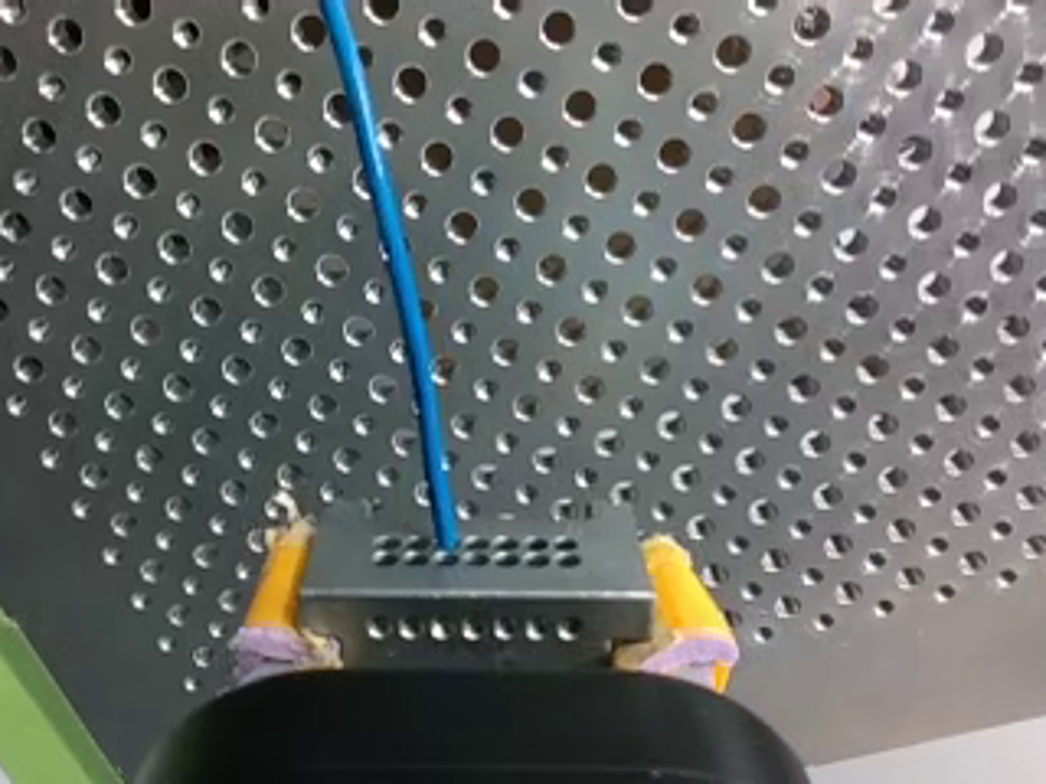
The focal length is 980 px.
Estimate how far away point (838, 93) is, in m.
0.256
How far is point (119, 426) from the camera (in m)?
0.309
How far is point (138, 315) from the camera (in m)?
0.291
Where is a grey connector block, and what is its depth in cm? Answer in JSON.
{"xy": [472, 566], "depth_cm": 12.3}
